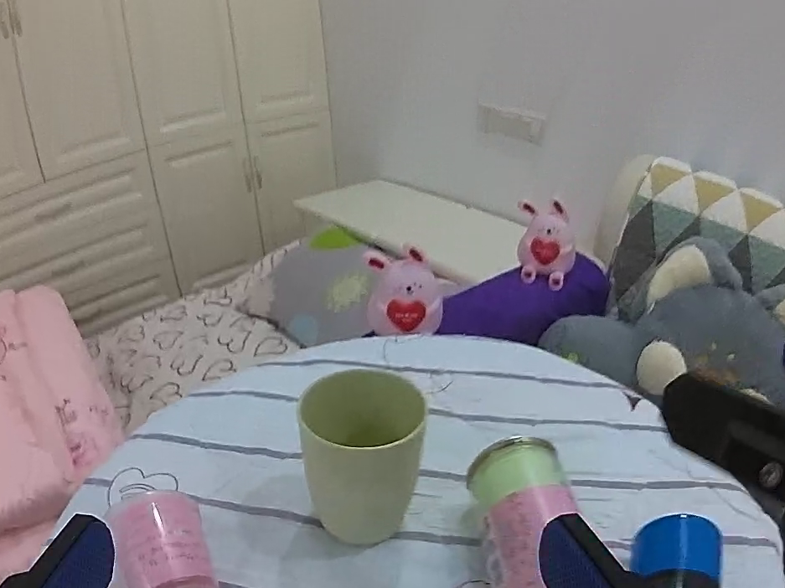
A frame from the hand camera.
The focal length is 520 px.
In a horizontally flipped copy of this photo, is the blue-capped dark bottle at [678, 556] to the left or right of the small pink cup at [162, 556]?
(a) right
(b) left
(b)
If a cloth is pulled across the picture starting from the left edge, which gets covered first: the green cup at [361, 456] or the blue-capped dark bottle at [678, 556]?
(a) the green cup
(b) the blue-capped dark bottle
(a)
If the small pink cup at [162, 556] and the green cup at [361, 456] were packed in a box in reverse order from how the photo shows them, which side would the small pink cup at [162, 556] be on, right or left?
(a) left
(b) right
(b)
